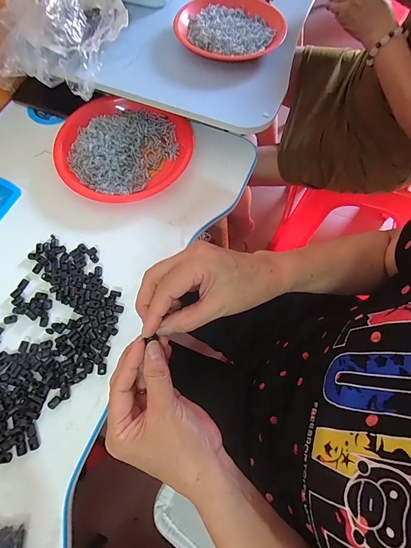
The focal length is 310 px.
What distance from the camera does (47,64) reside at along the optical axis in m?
0.52

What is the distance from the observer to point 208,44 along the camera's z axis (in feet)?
1.73

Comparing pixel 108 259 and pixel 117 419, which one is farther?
pixel 108 259

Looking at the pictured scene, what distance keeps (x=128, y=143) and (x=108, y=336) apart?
1.062 feet

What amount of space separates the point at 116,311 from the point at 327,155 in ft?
1.79

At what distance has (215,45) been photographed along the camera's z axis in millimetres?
526

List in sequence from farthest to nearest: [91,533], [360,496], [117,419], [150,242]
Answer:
[91,533] → [150,242] → [117,419] → [360,496]

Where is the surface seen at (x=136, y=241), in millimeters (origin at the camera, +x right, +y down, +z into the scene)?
(-107, -52, 486)

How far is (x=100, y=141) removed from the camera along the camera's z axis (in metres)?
0.51

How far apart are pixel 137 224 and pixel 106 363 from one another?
8.31 inches

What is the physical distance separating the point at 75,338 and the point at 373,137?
665mm

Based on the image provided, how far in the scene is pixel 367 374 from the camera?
24.9 centimetres

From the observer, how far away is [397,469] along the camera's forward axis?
0.20 metres

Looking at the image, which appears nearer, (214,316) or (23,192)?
(214,316)

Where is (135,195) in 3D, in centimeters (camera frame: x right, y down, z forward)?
(-11.4, -13.0, 50.6)

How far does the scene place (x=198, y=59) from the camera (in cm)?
52.3

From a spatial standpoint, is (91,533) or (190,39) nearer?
(190,39)

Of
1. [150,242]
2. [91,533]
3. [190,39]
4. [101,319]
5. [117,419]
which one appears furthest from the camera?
[91,533]

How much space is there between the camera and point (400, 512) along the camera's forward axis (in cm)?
18.9

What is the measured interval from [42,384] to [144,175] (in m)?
0.35

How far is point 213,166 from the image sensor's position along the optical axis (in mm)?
538

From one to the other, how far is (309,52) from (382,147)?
1.059ft

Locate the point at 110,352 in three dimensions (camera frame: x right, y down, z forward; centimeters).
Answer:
(-12.8, 10.6, 42.8)
